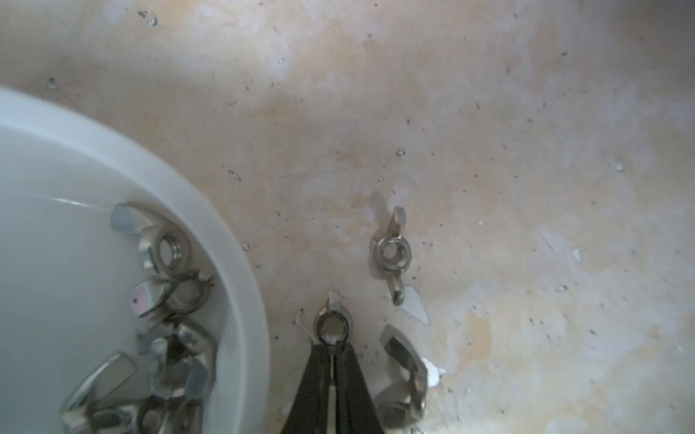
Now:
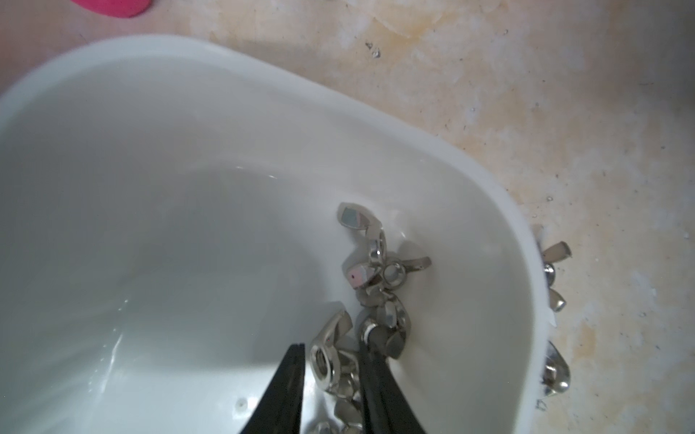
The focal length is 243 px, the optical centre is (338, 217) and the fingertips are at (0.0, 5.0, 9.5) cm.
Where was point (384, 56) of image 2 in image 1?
[163, 22]
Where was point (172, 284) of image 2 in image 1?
out of view
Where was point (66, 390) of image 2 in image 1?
out of view
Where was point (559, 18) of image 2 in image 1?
out of view
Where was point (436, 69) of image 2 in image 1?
[229, 22]
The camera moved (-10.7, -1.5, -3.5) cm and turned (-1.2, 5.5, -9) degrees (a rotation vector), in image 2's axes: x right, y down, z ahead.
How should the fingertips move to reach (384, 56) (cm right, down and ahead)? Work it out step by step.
Same point in image 1: (163, 22)
Lens distortion: small
Without the rotation = (163, 22) rotated by (1.2, -5.5, 9) degrees = (158, -31)
Shift in x = 158 - 384 = -226 px
Pixels from centre = 158 - 338 = -180 px
Depth = (focal length × move right - pixels from centre × move ahead) / shift = (243 × (-10.7) - (-180) × (-3.5)) / (-226) = (-2600.1 - 630) / (-226) = -3230.1 / (-226) = 14.3 cm
Right of the camera ≈ 2.7 cm
Down from the camera ≈ -8.9 cm
From the fingertips = (right, down, depth) - fingertips = (2.7, -8.9, 14.3) - (0.0, 5.0, 9.5) = (2.7, -13.9, 4.8) cm
Would the fingertips close on that exact spot? no
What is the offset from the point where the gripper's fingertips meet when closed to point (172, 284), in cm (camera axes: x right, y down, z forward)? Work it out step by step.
Same point in image 1: out of view, so can't triangulate
Depth by eye ≈ 11.8 cm
Right of the camera ≈ -8.1 cm
Down from the camera ≈ 3.0 cm
From the fingertips = (right, down, depth) - fingertips = (-8.1, 3.0, 11.8) - (0.0, 5.0, 9.5) = (-8.1, -2.0, 2.3) cm
Would the fingertips close on that exact spot? no
